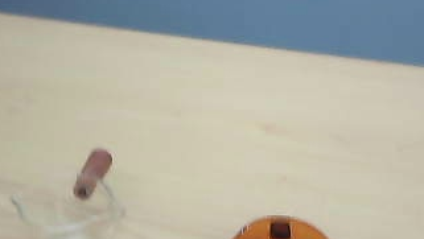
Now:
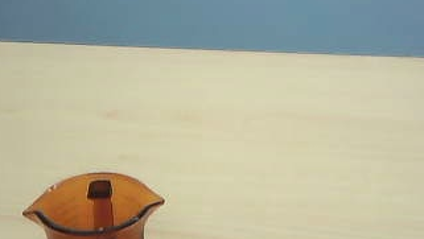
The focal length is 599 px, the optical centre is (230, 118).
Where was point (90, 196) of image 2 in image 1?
[271, 235]
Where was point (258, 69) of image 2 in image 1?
[409, 87]
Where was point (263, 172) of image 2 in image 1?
[419, 211]
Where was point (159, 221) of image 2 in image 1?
out of view
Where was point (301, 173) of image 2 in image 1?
out of view
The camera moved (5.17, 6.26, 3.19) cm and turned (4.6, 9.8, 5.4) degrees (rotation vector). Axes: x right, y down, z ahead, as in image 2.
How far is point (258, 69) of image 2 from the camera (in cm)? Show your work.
Match in image 1: (409, 87)
Lens distortion: small
Without the rotation = (409, 87) rotated by (-4.6, -9.8, -5.4) degrees = (300, 124)
Parallax in y = 124 − 69 = 55 px
Pixels from centre = 124 − 118 = 6 px
Depth = (focal length × move down − pixels from centre × move ahead) / parallax = (599 × 6.26 − 6 × 3.19) / 55 = (3749.74 − 19.14) / 55 = 3730.6 / 55 = 67.8 cm
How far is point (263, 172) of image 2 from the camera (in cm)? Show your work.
Match in image 1: (419, 211)
Lens distortion: small
Without the rotation = (419, 211) rotated by (-4.6, -9.8, -5.4) degrees = (323, 243)
Parallax in y = 243 − 172 = 71 px
Pixels from centre = 243 − 118 = 125 px
Depth = (focal length × move down − pixels from centre × move ahead) / parallax = (599 × 6.26 − 125 × 3.19) / 71 = (3749.74 − 398.75) / 71 = 3350.99 / 71 = 47.2 cm
